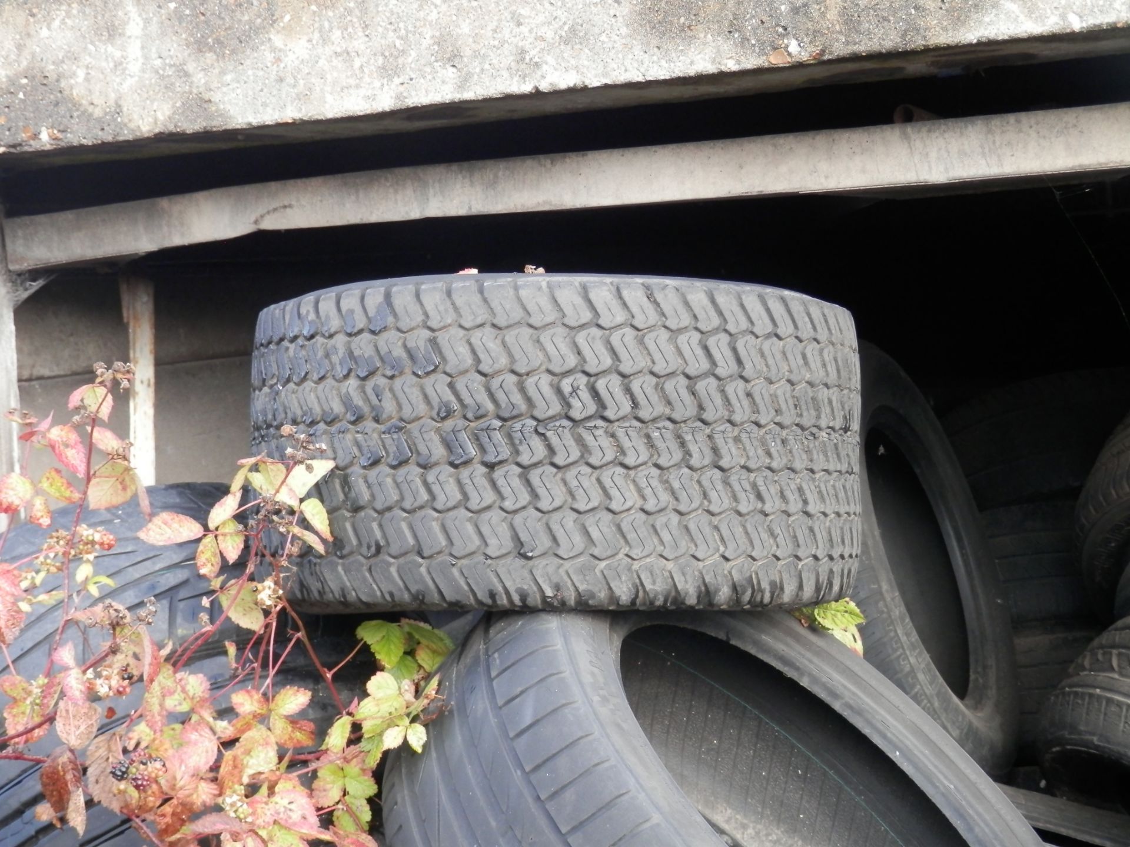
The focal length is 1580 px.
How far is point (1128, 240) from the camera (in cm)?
243.1
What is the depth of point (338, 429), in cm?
130.8
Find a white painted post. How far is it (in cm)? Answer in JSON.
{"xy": [141, 372], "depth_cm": 197.5}
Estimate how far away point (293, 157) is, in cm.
187.6
